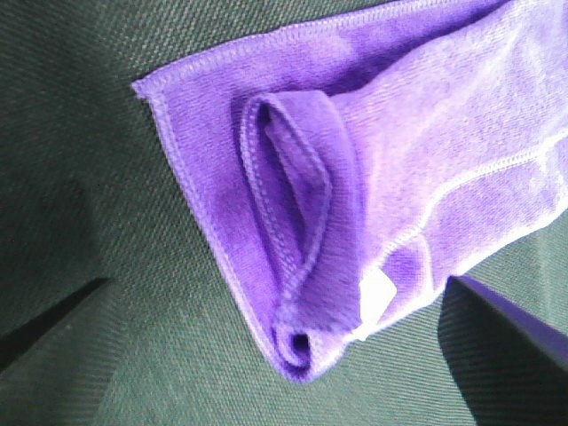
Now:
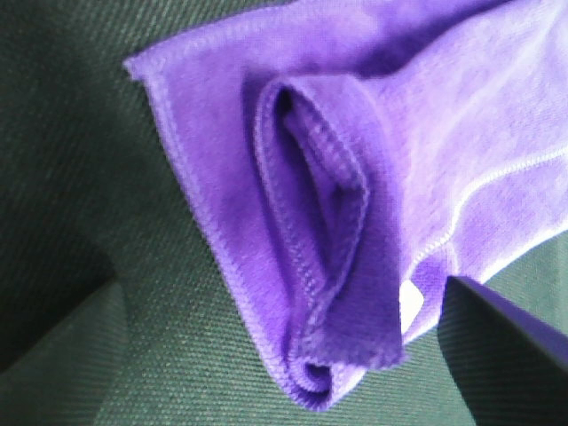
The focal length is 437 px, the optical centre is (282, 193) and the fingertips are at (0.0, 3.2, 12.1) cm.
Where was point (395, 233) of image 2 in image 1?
[354, 220]
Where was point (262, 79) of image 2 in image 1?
[248, 95]
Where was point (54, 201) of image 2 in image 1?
[76, 196]
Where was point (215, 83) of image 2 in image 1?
[208, 99]
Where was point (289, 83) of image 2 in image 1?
[266, 98]
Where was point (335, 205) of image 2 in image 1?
[307, 199]
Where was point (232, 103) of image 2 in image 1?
[223, 115]
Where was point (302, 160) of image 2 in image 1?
[279, 161]
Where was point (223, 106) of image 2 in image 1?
[215, 118]
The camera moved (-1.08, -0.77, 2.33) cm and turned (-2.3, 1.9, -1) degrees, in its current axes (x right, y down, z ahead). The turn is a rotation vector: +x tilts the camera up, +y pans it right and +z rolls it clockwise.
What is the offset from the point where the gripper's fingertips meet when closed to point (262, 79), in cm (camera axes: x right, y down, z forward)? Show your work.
In image 1: (248, 95)
Lens distortion: small
With the camera's turn undone = (248, 95) rotated by (2.3, -1.9, 1) degrees = (235, 75)
Parallax in x = 235 − 262 = -27 px
Pixels from centre = 235 − 282 = -47 px
Depth = (focal length × move right − pixels from centre × move ahead) ÷ parallax = (437 × (-1.08) − (-47) × 2.33) ÷ (-27) = (-471.96 − (-109.51)) ÷ (-27) = -362.45 ÷ (-27) = 13.4 cm
Right of the camera = (x − centre x) × depth ÷ focal length = (262 − 282) × 13.4 ÷ 437 = -0.6 cm
Down from the camera = (y − centre y) × depth ÷ focal length = (79 − 193) × 13.4 ÷ 437 = -3.5 cm
Offset = (right, down, depth) − fingertips = (-0.6, -3.5, 13.4) − (0.0, 3.2, 12.1) = (-0.6, -6.7, 1.3) cm
Is that point where the fingertips would close? no
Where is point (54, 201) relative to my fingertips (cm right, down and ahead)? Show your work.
In image 1: (76, 196)
Lens distortion: small
With the camera's turn undone = (76, 196) rotated by (2.3, -1.9, 1) degrees = (58, 175)
Parallax in y = 175 − 201 = -26 px
Pixels from centre = 175 − 193 = -18 px
Depth = (focal length × move down − pixels from centre × move ahead) ÷ parallax = (437 × (-0.77) − (-18) × 2.33) ÷ (-26) = (-336.49 − (-41.94)) ÷ (-26) = -294.55 ÷ (-26) = 11.3 cm
Right of the camera = (x − centre x) × depth ÷ focal length = (54 − 282) × 11.3 ÷ 437 = -5.9 cm
Down from the camera = (y − centre y) × depth ÷ focal length = (201 − 193) × 11.3 ÷ 437 = 0.2 cm
Offset = (right, down, depth) − fingertips = (-5.9, 0.2, 11.3) − (0.0, 3.2, 12.1) = (-5.9, -3.0, -0.8) cm
Is that point where the fingertips would close? no
